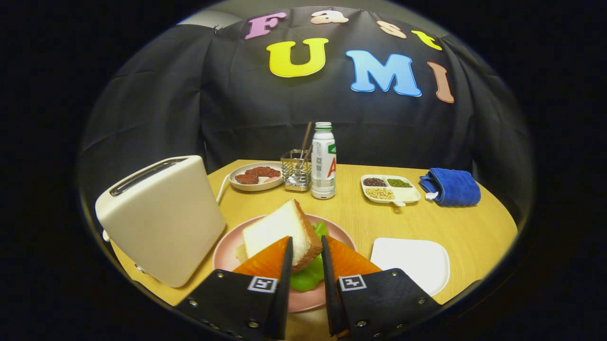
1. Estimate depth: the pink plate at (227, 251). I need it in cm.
19
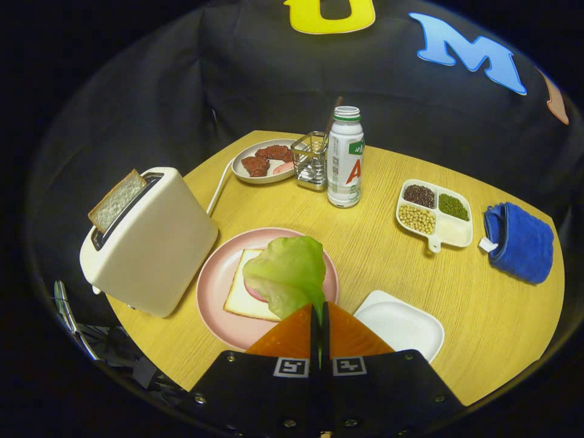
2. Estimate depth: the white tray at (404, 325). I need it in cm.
19
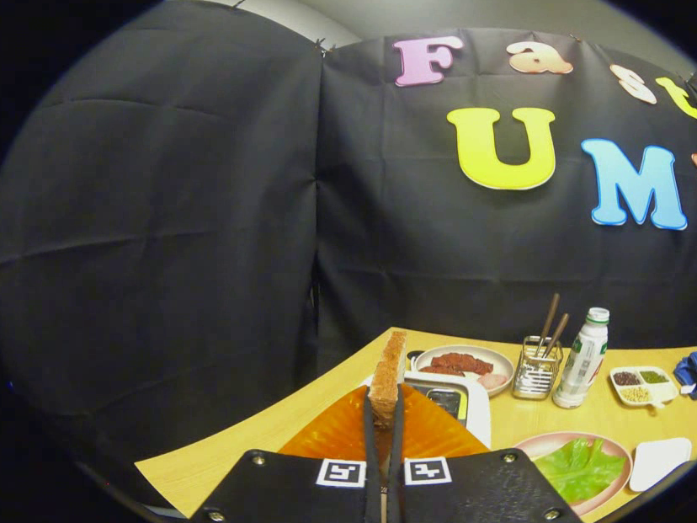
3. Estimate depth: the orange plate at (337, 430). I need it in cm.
9
